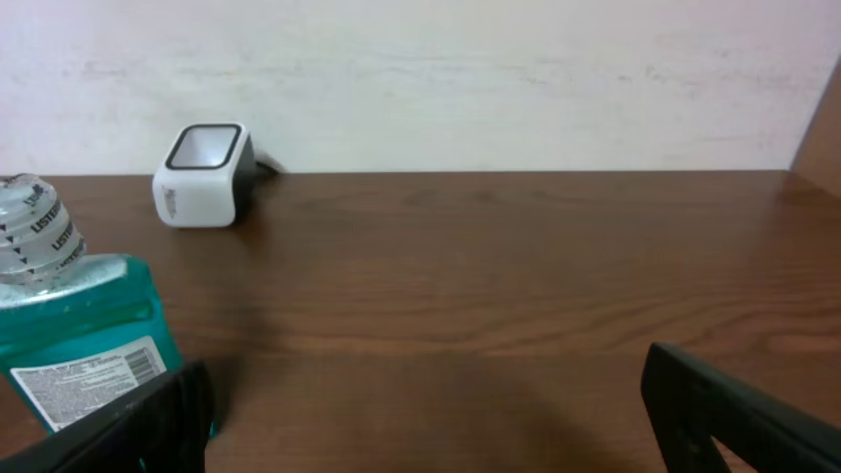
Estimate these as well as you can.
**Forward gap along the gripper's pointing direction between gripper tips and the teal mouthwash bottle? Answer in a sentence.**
The along-axis distance from the fingertips to the teal mouthwash bottle works out to 7.7 centimeters.

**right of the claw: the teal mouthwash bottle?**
no

